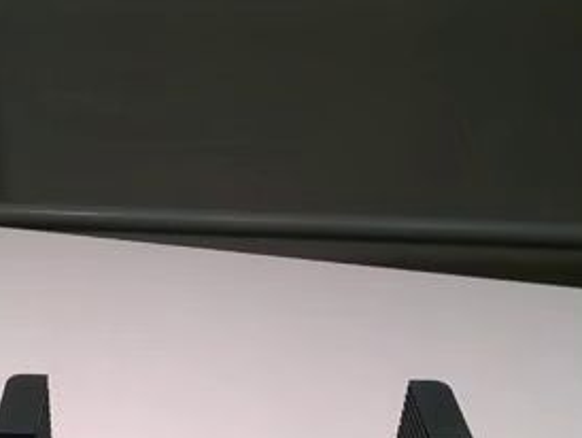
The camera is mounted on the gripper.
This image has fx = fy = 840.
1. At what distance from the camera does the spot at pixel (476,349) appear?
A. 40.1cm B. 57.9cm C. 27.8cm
A
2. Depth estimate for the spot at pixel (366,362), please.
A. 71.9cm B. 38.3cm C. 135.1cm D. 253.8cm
B
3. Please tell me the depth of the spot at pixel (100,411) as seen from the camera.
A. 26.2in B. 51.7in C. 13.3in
C
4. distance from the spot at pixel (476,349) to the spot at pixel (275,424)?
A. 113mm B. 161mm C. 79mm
A
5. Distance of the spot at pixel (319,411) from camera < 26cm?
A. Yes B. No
B
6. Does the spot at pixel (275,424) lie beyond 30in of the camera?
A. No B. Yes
A
